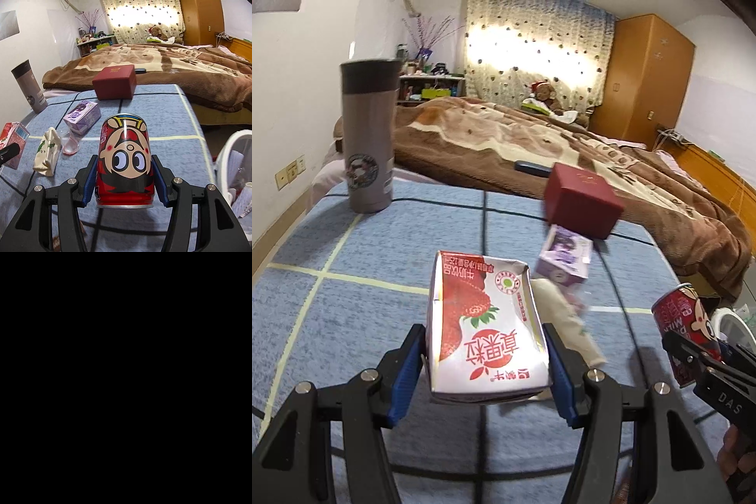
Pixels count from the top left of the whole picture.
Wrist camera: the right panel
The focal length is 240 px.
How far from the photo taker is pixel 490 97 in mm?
2120

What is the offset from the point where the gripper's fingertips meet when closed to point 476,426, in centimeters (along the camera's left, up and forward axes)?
(0.3, -7.5, 0.3)

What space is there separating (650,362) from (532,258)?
0.181m

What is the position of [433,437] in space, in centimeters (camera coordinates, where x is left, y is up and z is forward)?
(4.3, -12.1, 11.6)

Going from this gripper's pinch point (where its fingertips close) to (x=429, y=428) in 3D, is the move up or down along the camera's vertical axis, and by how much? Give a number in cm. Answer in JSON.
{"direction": "down", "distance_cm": 7.3}

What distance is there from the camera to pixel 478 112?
3.704ft

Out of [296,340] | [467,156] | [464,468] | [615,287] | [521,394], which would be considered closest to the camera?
[521,394]

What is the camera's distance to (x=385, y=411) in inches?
2.16

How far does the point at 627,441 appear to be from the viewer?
0.432ft

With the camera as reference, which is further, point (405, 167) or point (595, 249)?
point (405, 167)

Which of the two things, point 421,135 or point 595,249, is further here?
point 421,135

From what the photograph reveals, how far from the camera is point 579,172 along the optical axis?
350 mm

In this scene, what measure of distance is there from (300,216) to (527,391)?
4.668 feet

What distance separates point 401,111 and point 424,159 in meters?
0.379

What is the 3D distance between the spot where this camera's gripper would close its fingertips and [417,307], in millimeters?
88

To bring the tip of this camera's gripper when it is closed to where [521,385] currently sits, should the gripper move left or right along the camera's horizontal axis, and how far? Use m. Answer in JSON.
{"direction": "right", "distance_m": 0.020}

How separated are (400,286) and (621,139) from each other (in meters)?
2.212

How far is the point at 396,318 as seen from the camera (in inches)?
7.00

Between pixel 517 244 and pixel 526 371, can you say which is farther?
pixel 517 244

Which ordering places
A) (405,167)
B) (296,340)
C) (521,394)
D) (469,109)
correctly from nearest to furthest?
1. (521,394)
2. (296,340)
3. (405,167)
4. (469,109)

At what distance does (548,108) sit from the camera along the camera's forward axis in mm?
2096

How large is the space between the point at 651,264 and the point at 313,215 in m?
0.507

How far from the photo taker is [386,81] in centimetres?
18.2

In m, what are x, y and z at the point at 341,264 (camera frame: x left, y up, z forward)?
(0.165, -0.010, 0.203)

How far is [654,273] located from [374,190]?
1.356 feet

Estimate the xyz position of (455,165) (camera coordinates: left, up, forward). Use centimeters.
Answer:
(10.6, 19.9, 51.2)

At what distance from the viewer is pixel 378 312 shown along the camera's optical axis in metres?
0.176
